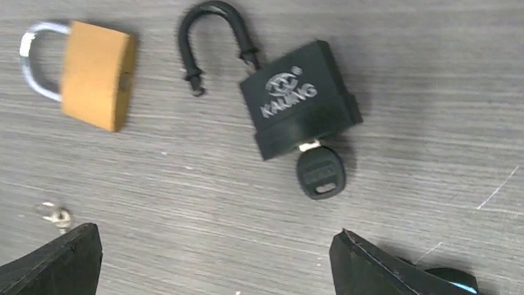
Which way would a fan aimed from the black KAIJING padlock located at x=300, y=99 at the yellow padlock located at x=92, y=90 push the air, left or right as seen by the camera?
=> left
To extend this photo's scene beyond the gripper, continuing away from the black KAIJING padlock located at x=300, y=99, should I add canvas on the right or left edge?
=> left
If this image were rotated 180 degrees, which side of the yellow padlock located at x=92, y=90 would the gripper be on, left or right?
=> left
